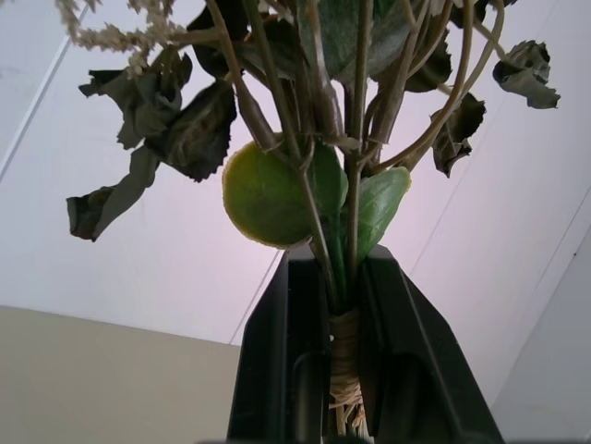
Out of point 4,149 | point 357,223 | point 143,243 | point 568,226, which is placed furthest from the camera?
point 568,226

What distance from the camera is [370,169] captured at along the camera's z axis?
0.078 metres

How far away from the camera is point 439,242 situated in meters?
0.802

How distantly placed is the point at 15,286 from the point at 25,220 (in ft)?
0.270

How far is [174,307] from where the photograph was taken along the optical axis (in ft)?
1.827

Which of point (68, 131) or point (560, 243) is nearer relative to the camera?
point (68, 131)

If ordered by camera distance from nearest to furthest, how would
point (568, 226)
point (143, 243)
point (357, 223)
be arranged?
point (357, 223)
point (143, 243)
point (568, 226)

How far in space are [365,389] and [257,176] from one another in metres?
0.049

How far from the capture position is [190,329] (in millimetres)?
588

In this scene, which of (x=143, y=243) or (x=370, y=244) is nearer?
(x=370, y=244)

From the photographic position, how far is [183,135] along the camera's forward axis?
0.275ft

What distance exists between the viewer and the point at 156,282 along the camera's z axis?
52.5cm

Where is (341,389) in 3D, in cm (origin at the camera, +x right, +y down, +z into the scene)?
(1.0, 3.7, 8.1)

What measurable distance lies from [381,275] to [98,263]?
0.482 meters

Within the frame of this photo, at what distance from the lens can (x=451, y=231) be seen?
0.801 meters

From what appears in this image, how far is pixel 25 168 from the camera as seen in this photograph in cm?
39.5

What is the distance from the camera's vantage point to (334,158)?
0.074 m

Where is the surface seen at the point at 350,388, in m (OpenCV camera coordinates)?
(0.012, 0.037, 0.082)

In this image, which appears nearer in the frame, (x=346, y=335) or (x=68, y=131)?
(x=346, y=335)

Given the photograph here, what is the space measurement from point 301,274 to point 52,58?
43.7 cm

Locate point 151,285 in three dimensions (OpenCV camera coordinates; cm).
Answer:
(-20.7, 8.8, 52.3)

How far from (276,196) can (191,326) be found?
1.833 feet

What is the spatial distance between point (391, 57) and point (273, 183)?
1.39 inches
